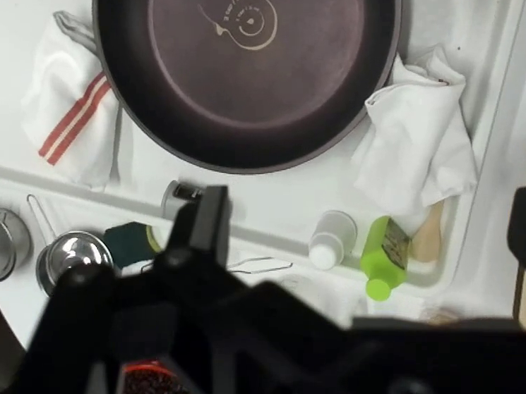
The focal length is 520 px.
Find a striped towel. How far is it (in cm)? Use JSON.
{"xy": [69, 103], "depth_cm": 58.3}
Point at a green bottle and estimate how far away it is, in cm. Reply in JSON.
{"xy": [383, 259], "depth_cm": 48.7}
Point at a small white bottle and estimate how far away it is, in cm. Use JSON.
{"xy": [333, 240], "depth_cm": 52.4}
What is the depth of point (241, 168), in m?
0.54
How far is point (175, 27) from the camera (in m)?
0.58
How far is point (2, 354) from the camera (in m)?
1.84
